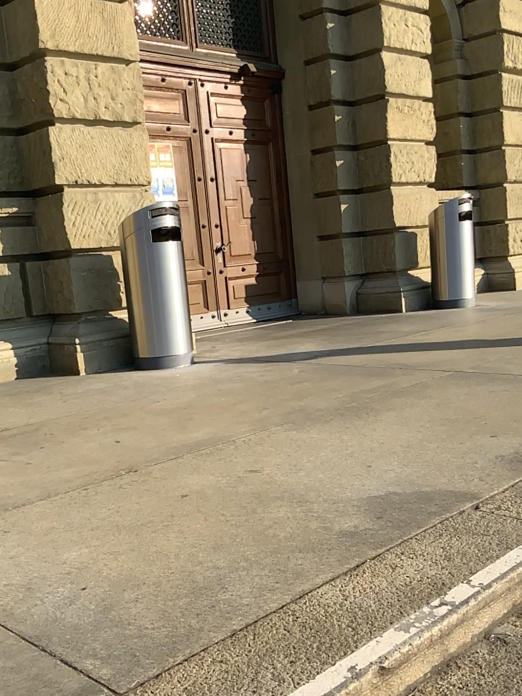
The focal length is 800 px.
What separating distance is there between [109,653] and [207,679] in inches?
11.0

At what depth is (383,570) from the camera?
2.10 meters

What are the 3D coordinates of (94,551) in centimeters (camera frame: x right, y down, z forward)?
(-51, 62, 242)

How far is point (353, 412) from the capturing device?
4.00 m

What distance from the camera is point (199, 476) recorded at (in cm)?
309

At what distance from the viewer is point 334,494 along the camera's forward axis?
9.07 feet

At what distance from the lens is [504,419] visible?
3647mm

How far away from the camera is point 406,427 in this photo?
11.9 feet

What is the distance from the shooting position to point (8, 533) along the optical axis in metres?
2.62

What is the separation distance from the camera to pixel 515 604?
2.16 m

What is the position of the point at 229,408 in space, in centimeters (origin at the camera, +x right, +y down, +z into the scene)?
(-16, 32, 421)

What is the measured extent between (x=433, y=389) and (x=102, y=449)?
191 centimetres

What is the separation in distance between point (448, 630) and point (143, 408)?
268 centimetres

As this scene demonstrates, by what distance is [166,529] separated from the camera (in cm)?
256

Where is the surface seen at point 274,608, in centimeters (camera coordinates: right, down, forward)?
(3, 63, 193)
